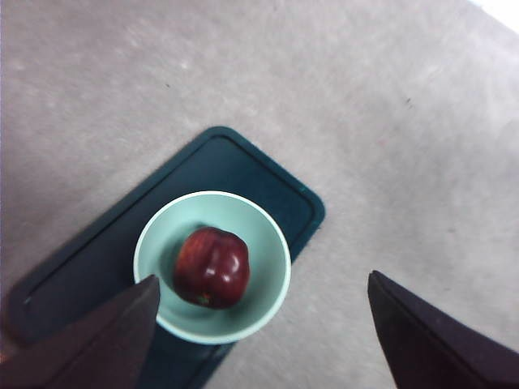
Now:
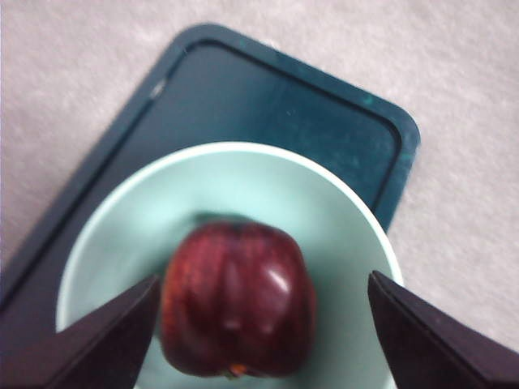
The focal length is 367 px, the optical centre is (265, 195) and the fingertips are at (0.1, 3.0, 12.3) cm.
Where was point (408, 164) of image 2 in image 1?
[315, 227]
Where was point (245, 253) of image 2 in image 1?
[223, 243]
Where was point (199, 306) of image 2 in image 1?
[198, 260]
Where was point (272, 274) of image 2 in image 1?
[233, 255]
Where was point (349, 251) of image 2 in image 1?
[272, 259]
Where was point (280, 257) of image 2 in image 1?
[238, 249]
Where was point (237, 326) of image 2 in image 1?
[212, 273]
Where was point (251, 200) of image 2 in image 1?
[229, 222]
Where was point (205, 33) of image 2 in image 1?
[223, 131]
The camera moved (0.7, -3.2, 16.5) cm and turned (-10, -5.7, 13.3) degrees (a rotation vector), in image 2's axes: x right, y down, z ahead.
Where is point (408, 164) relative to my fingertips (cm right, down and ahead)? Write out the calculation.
Match in image 1: (315, 227)
Lens distortion: small
With the camera's turn undone = (315, 227) rotated by (10, 5.7, -13.3) degrees = (351, 146)
Shift in x = 351 − 408 = -57 px
Pixels from centre = 351 − 265 = 86 px
Depth = (focal length × move right − pixels from centre × move ahead) ÷ shift = (367 × 0.7 − 86 × 16.5) ÷ (-57) = (256.9 − 1419) ÷ (-57) = -1162.1 ÷ (-57) = 20.4 cm
Right of the camera = (x − centre x) × depth ÷ focal length = (408 − 265) × 20.4 ÷ 367 = 7.9 cm
Down from the camera = (y − centre y) × depth ÷ focal length = (164 − 195) × 20.4 ÷ 367 = -1.7 cm
Offset = (right, down, depth) − fingertips = (7.9, -1.7, 20.4) − (0.1, 3.0, 12.3) = (7.8, -4.7, 8.1) cm
Would closing now pinch that exact spot? no
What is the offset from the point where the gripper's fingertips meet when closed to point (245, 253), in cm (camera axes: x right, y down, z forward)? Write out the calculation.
Match in image 1: (223, 243)
Lens distortion: small
With the camera's turn undone = (223, 243) rotated by (10, 5.7, -13.3) degrees = (264, 183)
Shift in y = 183 − 253 = -70 px
Pixels from centre = 183 − 195 = -12 px
Depth = (focal length × move down − pixels from centre × move ahead) ÷ shift = (367 × (-3.2) − (-12) × 16.5) ÷ (-70) = (-1174.4 − (-198)) ÷ (-70) = -976.4 ÷ (-70) = 13.9 cm
Right of the camera = (x − centre x) × depth ÷ focal length = (245 − 265) × 13.9 ÷ 367 = -0.8 cm
Down from the camera = (y − centre y) × depth ÷ focal length = (253 − 195) × 13.9 ÷ 367 = 2.2 cm
Offset = (right, down, depth) − fingertips = (-0.8, 2.2, 13.9) − (0.1, 3.0, 12.3) = (-0.9, -0.8, 1.6) cm
Would closing now pinch that exact spot? no
